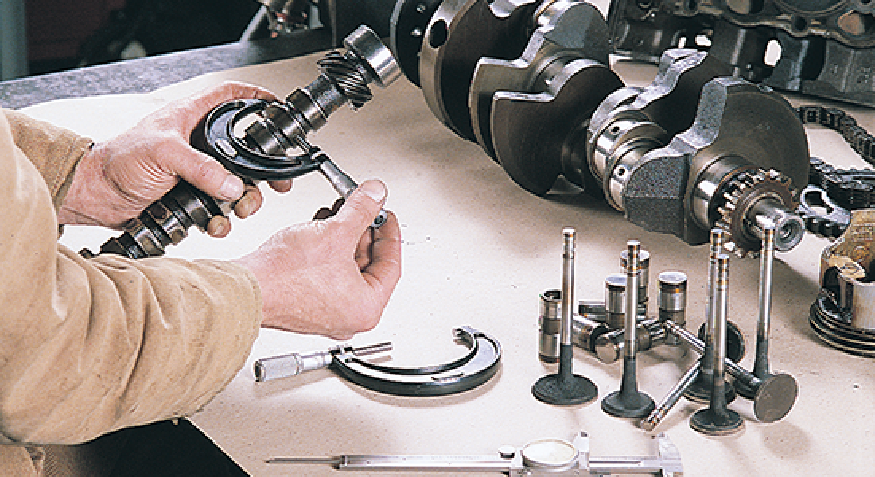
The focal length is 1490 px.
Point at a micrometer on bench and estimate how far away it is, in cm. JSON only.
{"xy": [396, 377], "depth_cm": 112.5}
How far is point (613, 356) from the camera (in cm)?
112.5
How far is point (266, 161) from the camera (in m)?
1.14
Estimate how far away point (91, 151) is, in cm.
121.3
